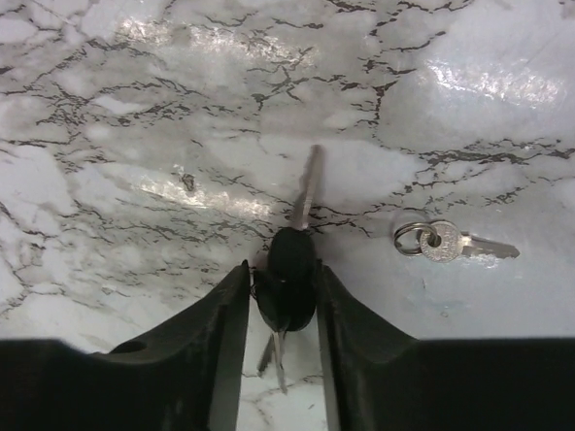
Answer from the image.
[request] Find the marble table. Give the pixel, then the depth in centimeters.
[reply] (130,135), 15 cm
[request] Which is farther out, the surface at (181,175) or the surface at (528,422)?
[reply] surface at (181,175)
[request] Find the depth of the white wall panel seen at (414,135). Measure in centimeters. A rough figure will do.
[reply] Not visible
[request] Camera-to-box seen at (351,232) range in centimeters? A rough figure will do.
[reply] Not in frame
